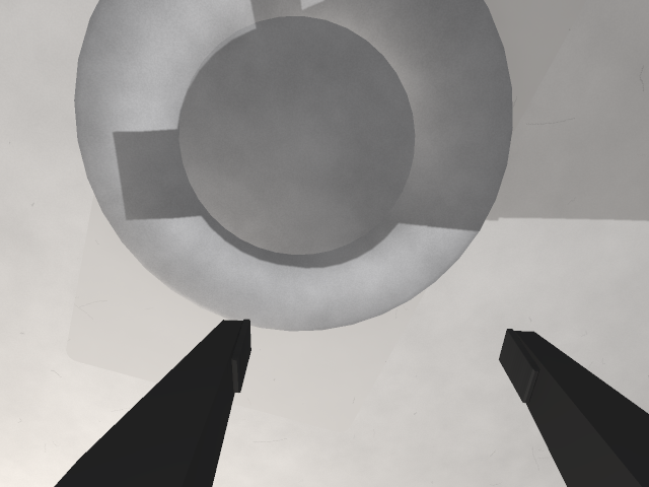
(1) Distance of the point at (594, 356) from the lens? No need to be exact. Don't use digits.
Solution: twenty-nine centimetres
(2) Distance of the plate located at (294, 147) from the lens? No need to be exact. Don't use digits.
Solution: twenty-two centimetres
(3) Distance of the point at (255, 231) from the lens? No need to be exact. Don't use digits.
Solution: twenty-four centimetres
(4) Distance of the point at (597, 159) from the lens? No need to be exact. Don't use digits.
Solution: twenty-three centimetres
